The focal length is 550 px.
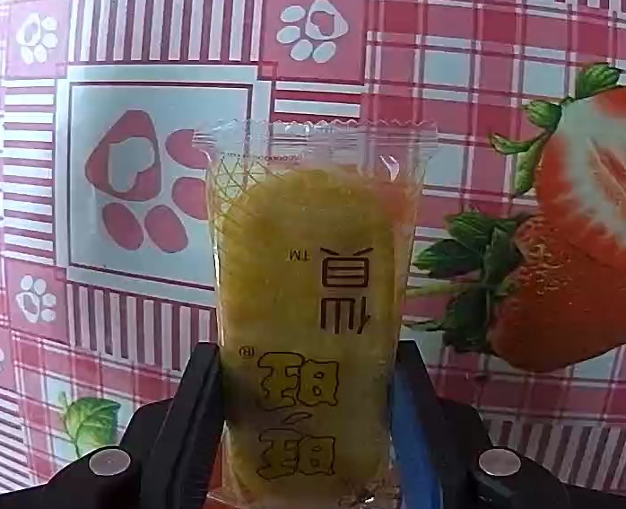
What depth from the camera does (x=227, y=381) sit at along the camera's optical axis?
107 millimetres

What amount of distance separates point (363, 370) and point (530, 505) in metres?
0.044

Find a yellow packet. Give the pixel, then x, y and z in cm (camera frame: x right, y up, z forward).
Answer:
[309,320], at (-0.1, -1.2, 9.8)

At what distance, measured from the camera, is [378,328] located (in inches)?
3.93

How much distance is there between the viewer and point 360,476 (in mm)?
114

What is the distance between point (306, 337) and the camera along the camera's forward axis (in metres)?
0.099

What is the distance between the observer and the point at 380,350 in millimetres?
102

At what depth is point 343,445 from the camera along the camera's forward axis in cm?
11.0

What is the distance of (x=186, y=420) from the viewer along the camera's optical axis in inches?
3.68

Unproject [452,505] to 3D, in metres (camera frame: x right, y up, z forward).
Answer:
(0.020, -0.036, 0.072)

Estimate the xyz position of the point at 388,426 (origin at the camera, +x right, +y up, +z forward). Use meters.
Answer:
(0.016, -0.036, 0.111)

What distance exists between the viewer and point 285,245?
0.096 meters

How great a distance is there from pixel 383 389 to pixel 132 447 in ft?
0.160
